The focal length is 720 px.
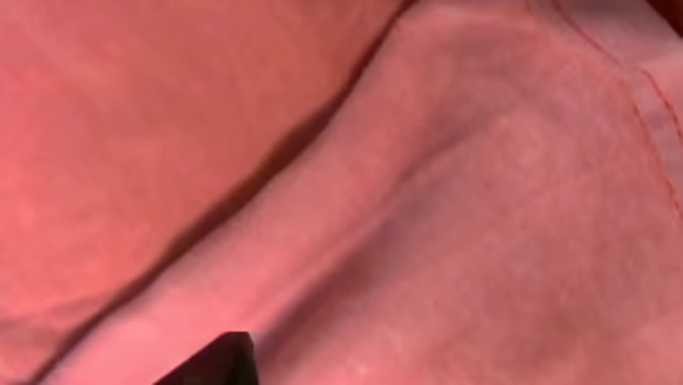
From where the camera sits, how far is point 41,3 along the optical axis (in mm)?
170

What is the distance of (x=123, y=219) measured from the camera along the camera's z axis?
7.70 inches

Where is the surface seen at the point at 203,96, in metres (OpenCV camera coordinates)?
(-0.029, -0.021, 0.166)

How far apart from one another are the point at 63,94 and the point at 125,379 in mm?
90

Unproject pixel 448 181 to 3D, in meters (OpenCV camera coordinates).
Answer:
(0.023, -0.002, 0.153)

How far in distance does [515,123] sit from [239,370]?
73mm

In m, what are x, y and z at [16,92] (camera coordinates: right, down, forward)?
(-0.075, -0.024, 0.187)

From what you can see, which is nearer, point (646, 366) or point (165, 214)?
point (646, 366)

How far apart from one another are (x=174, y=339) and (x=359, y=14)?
0.369 ft

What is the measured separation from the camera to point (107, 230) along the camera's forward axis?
0.656ft

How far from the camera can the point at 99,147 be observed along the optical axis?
186 millimetres

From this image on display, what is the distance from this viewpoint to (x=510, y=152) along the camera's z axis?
143 millimetres

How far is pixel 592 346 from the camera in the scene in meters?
0.161

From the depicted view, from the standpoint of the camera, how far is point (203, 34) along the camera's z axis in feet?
0.518

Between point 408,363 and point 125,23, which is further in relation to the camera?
point 408,363

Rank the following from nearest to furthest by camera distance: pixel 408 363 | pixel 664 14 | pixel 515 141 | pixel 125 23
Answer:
1. pixel 664 14
2. pixel 515 141
3. pixel 125 23
4. pixel 408 363

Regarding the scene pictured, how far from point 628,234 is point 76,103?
0.129 m

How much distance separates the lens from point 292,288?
18.5cm

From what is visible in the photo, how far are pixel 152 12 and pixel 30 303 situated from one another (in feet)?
0.351

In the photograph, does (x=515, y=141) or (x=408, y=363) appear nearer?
(x=515, y=141)

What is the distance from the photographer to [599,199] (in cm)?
14.1

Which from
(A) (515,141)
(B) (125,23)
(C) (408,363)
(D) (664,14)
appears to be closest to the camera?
(D) (664,14)
